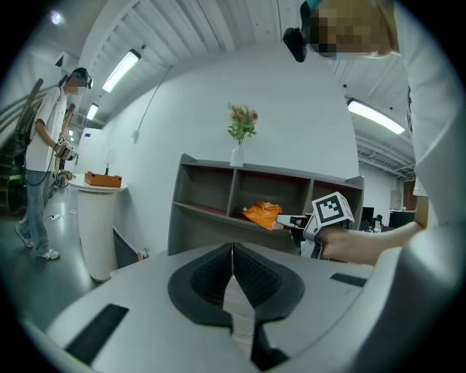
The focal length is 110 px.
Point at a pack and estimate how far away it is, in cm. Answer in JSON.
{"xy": [262, 215], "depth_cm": 41.1}
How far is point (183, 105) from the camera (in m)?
0.81
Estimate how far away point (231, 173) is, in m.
0.57
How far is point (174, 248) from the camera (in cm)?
58.0
